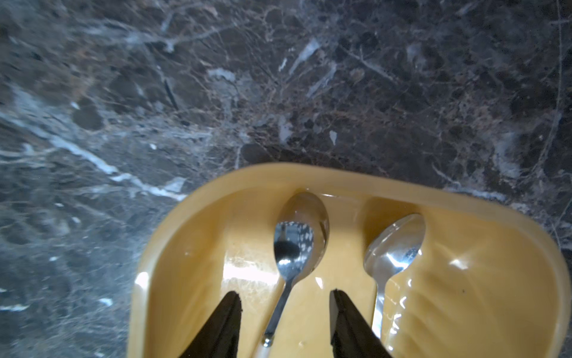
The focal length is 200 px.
sensor-to-pixel [92, 55] distance: 11 centimeters.
pixel [369, 31] range from camera: 12 centimeters.
sensor-to-pixel [372, 98] distance: 12 centimeters.
